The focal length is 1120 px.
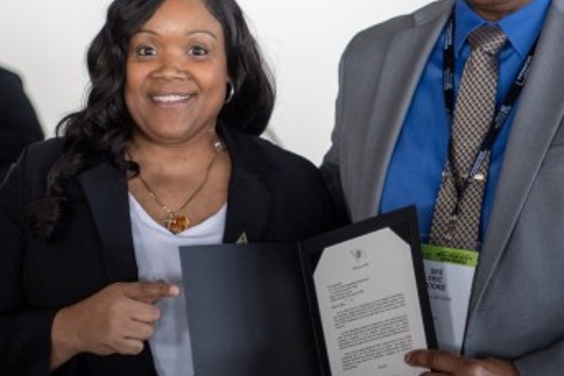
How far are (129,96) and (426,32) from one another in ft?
1.95

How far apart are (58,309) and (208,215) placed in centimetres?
32

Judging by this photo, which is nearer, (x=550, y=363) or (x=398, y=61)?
(x=550, y=363)

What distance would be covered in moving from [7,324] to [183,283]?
14.0 inches

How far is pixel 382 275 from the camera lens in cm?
183

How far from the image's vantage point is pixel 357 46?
232cm

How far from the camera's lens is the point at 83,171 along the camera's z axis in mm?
2047

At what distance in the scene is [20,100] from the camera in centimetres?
513

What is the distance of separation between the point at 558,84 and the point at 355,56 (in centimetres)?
54

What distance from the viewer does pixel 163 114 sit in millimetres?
2044

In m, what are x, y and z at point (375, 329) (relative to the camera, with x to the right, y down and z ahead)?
(0.16, 0.23, 1.86)

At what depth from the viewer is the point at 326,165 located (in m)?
2.36

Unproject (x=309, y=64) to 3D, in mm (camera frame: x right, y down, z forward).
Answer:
(204, -902, 8165)

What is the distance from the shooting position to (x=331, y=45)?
835 centimetres

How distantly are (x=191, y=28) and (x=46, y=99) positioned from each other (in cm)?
545

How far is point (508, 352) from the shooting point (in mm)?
1865

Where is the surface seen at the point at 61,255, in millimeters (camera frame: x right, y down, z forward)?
(-388, 118, 2008)

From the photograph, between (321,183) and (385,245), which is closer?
(385,245)

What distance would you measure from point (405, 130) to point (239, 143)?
13.0 inches

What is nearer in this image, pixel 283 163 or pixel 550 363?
pixel 550 363

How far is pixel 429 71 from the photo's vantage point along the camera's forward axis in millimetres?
2133
